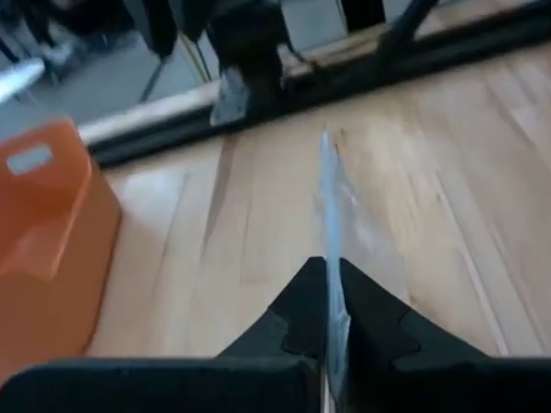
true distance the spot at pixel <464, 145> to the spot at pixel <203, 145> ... 32.9 cm
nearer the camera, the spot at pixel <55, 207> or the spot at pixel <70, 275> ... The spot at pixel <70, 275>
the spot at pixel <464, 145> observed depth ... 38.3 cm
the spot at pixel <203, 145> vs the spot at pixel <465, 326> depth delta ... 28.8 cm
